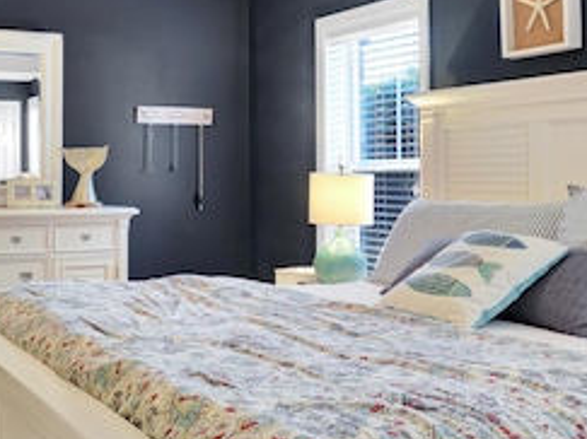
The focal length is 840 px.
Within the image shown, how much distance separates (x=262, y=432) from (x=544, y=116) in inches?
96.5

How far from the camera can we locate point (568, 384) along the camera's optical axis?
5.90 feet

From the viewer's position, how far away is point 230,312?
8.22ft

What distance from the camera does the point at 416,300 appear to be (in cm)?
261

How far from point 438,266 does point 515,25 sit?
1448mm

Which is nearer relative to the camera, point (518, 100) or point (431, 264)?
point (431, 264)

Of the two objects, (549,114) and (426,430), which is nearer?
(426,430)

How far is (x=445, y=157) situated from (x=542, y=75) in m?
0.52

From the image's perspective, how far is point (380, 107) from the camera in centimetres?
457

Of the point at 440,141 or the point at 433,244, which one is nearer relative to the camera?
the point at 433,244

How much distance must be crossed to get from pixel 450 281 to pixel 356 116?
2214 mm

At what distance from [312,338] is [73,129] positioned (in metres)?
2.98

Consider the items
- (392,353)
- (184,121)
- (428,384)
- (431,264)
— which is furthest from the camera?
(184,121)

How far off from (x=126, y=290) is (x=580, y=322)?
1304 millimetres

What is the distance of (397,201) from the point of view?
4.52 m

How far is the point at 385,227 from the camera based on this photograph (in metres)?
4.60

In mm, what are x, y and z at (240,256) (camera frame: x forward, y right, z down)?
(5395, -350, 231)

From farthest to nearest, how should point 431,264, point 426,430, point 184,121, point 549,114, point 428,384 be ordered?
1. point 184,121
2. point 549,114
3. point 431,264
4. point 428,384
5. point 426,430

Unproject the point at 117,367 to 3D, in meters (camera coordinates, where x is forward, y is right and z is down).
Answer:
(1.82, -0.38, 0.32)

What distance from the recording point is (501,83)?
3.69 meters

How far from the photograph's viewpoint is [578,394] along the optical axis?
5.72 ft

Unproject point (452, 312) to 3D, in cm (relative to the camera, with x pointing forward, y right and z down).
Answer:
(250, 42, 25)

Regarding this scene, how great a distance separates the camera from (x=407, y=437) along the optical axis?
4.68 ft
